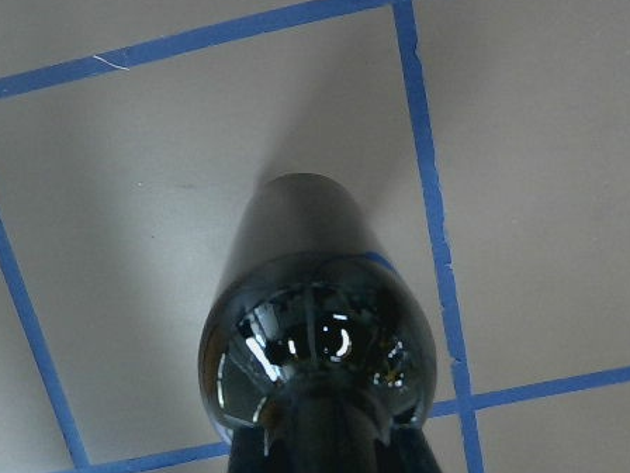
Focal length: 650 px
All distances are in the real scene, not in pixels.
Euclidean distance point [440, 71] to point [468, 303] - 13.2 cm
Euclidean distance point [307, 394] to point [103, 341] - 24.8 cm
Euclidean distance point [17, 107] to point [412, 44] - 21.0 cm
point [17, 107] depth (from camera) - 33.7 cm
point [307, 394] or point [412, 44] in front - point [307, 394]
